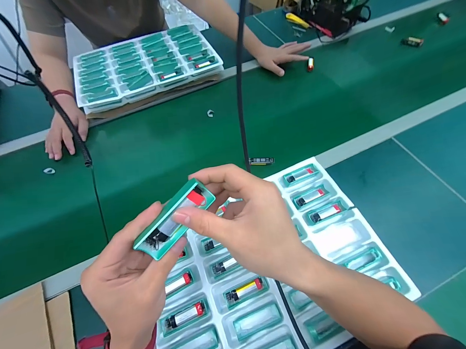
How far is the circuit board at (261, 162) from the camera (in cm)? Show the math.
Edges: (249, 161), (274, 161)
Physical size ~ 6.7 cm
Apparent size = 274 - 249 = 25 px
Focal length ~ 200 px
Depth = focal length * physical size / apparent size = 200 * 6.7 / 25 = 53.6 cm
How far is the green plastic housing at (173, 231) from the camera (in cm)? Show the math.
Edges: (204, 185), (144, 252)
Physical size ~ 8.4 cm
Apparent size = sqrt((204 - 144)**2 + (252 - 185)**2) = 90 px
Depth = focal length * physical size / apparent size = 200 * 8.4 / 90 = 18.7 cm
